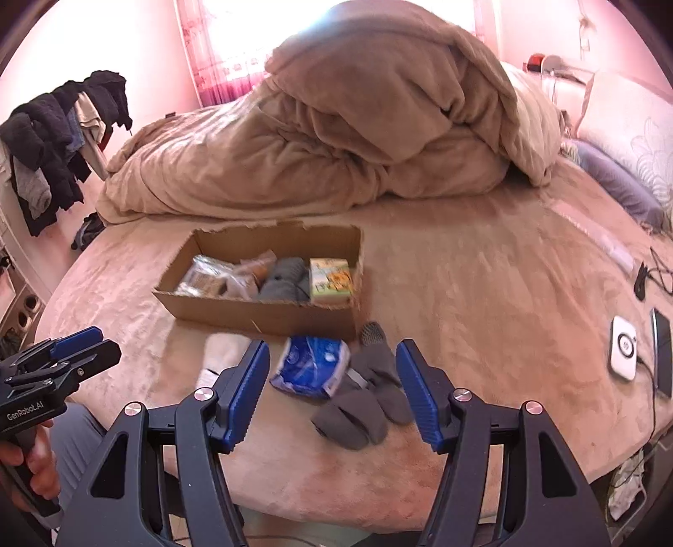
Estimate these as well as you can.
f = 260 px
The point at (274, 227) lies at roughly three hundred twenty-six millimetres from the camera.
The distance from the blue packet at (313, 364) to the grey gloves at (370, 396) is fifty-nine millimetres.
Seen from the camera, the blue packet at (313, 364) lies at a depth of two hundred twenty-five millimetres.
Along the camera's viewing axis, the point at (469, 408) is sixty-six millimetres out.
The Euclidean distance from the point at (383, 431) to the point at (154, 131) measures one thousand sixty-five millimetres.
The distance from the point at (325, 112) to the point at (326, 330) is three hundred ten millimetres.
